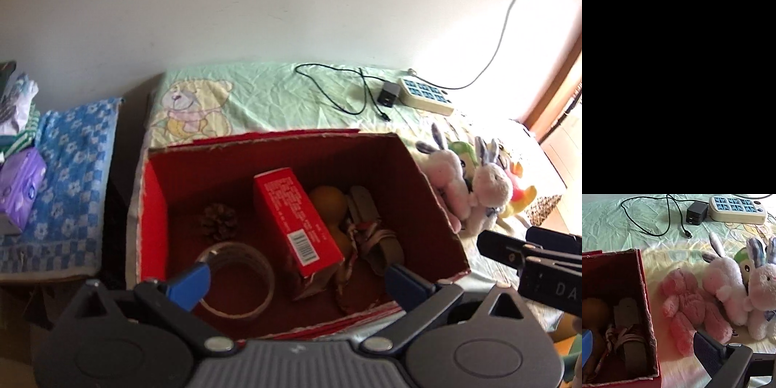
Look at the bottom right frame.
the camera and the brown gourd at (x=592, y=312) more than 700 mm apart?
no

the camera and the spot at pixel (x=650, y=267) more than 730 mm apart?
no

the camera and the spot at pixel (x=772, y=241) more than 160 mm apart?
yes

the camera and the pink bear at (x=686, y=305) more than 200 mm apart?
yes

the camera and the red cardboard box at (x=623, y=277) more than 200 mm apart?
yes

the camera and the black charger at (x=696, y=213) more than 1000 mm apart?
no

